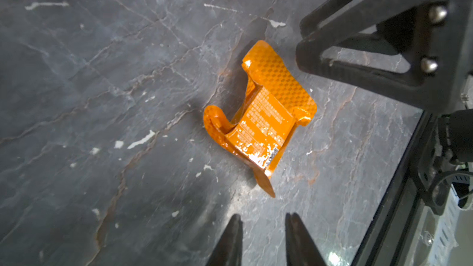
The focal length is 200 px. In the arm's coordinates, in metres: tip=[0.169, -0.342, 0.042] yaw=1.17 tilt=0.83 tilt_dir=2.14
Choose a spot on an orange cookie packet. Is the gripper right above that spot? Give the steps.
Orange cookie packet: pixel (278, 108)
Spot straight below the gripper: (233, 204)
Error right in the image: about 0.022 m
Error up in the image: about 0.056 m
Image right, in the arm's axes = (cos(yaw), sin(yaw)) = (cos(1.17), sin(1.17)) = (0.390, 0.921)
Image up, in the arm's axes = (-sin(yaw), cos(yaw)) = (-0.921, 0.390)
Move = error right * image right + error up * image up = 0.022 * (0.390, 0.921) + 0.056 * (-0.921, 0.390) = (-0.043, 0.042) m
New position = tip + move = (0.169, -0.342) + (-0.043, 0.042) = (0.126, -0.300) m
Length of the move = sqrt((-0.043)^2 + 0.042^2) = 0.060 m
Lined up (within 0.02 m)? 0.060 >= 0.02, so no
